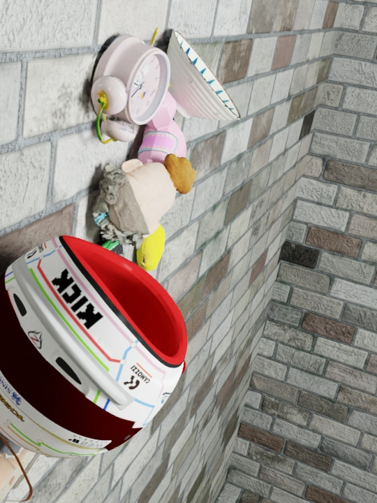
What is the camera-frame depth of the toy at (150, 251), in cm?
118.3
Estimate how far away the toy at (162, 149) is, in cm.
101.0
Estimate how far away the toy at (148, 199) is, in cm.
95.4
